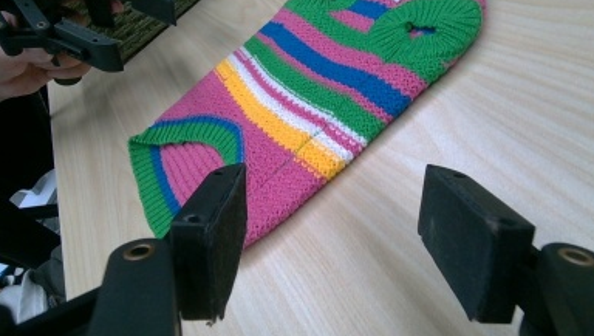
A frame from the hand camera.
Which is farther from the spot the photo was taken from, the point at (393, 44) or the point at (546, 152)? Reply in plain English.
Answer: The point at (393, 44) sits farther back.
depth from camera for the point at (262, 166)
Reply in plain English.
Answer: Somewhere near 206 mm.
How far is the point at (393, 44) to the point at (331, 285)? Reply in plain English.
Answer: I'd say 146 mm.
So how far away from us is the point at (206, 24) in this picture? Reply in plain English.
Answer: It's 352 mm away.
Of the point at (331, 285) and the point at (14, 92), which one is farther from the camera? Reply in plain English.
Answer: It's the point at (14, 92).
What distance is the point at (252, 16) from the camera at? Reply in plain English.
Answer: It's roughly 320 mm from the lens.
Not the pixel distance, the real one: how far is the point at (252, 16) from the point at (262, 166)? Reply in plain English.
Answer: Estimated: 186 mm.
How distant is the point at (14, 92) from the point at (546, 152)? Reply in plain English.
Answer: Best guess: 414 mm.
